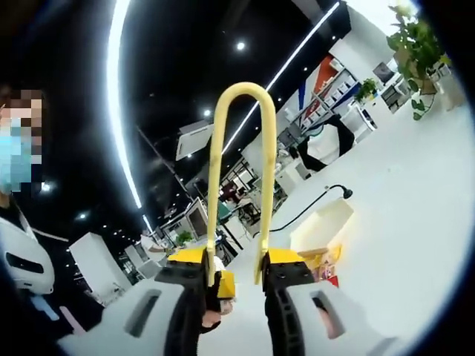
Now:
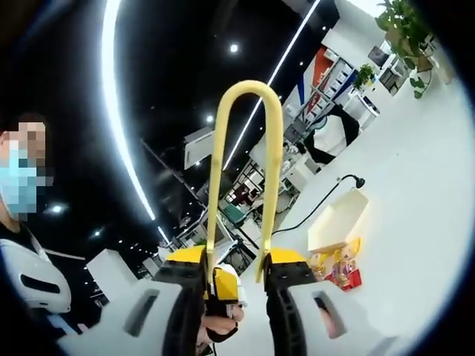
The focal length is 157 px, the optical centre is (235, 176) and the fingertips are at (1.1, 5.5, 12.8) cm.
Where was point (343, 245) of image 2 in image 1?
[324, 251]
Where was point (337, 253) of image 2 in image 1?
[317, 258]
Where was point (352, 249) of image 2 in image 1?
[333, 256]
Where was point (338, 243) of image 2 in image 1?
[319, 249]
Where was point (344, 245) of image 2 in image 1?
[325, 251]
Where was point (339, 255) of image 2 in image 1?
[319, 260]
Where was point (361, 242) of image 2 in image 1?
[342, 250]
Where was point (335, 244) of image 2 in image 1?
[317, 249]
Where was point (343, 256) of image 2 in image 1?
[324, 262]
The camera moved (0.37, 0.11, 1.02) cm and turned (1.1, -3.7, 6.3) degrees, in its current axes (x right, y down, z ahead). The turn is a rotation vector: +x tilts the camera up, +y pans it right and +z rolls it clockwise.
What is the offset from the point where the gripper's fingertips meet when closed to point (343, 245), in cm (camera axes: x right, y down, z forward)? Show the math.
Match in image 1: (324, 251)
Lens distortion: too large to triangulate
Depth ≈ 24.0 cm
Right of the camera ≈ 21.9 cm
Down from the camera ≈ 13.9 cm
From the fingertips = (right, down, depth) - fingertips = (21.9, 13.9, 24.0) - (1.1, 5.5, 12.8) = (20.8, 8.4, 11.2) cm
Would closing now pinch that exact spot? no
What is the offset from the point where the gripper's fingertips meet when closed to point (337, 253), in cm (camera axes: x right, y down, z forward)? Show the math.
Match in image 1: (317, 258)
Lens distortion: too large to triangulate
Depth ≈ 24.2 cm
Right of the camera ≈ 20.9 cm
Down from the camera ≈ 15.7 cm
From the fingertips = (right, down, depth) - fingertips = (20.9, 15.7, 24.2) - (1.1, 5.5, 12.8) = (19.8, 10.2, 11.4) cm
Would closing now pinch that exact spot? no
